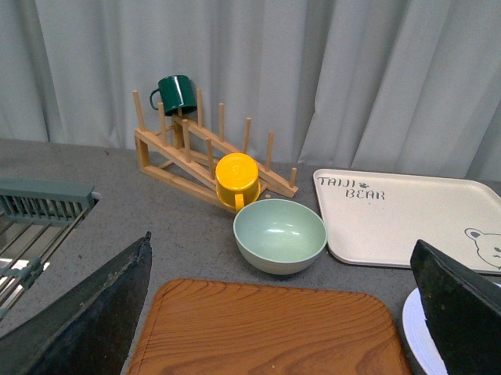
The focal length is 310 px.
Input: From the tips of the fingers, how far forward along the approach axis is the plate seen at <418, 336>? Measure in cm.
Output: ~14.5 centimeters
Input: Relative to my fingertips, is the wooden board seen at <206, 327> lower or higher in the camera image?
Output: lower
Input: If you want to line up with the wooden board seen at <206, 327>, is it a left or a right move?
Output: left
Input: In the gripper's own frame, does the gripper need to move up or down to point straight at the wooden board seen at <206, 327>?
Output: down
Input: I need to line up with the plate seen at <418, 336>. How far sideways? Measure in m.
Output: right 0.183 meters
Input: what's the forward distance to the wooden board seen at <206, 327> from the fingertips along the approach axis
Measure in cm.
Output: ~16.1 centimeters
